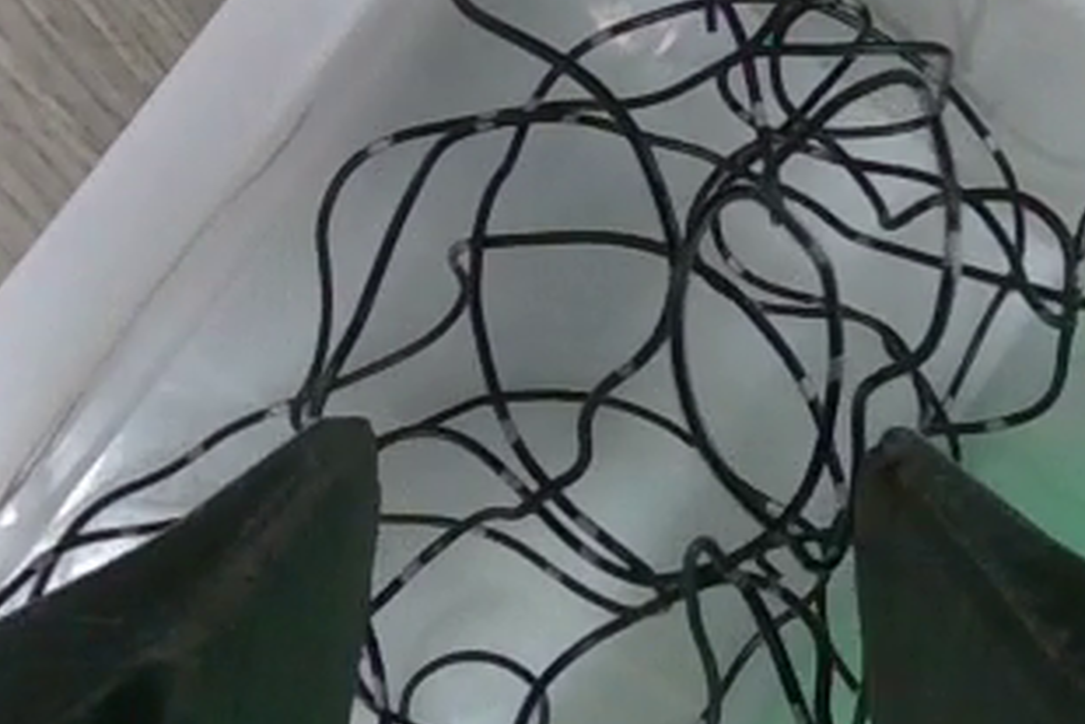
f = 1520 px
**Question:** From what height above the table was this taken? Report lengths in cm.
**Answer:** 21.5 cm

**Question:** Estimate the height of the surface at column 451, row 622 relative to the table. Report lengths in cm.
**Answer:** 0.0 cm

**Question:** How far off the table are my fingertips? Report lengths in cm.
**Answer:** 6.8 cm

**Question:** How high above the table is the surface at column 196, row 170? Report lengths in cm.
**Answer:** 7.7 cm

